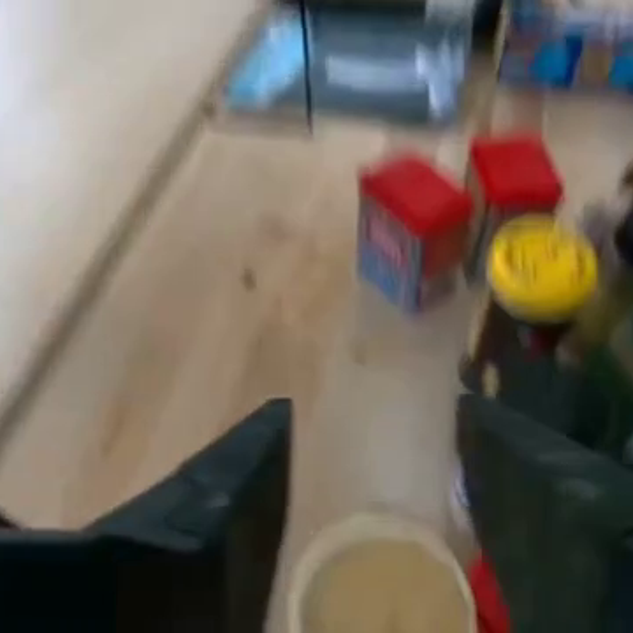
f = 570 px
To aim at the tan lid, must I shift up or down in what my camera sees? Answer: In my own camera frame, to point at the tan lid I have to go down.
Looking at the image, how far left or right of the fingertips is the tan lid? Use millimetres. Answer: Measured sideways from the fingers, the position of the tan lid is 10 mm to the right.
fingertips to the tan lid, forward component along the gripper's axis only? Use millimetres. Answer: Depth-wise, along the approach, the tan lid lies in front of the fingers by 46 mm.
